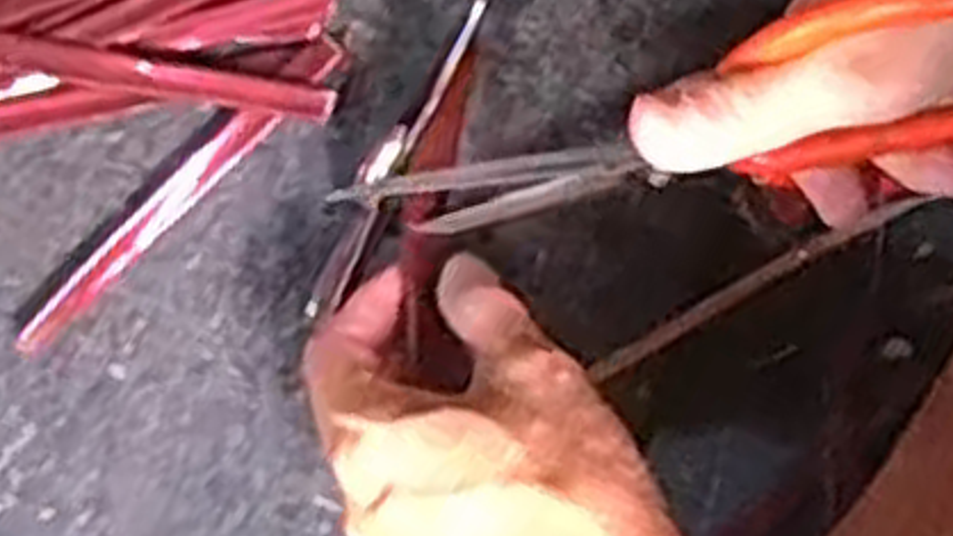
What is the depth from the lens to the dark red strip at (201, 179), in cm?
54.0
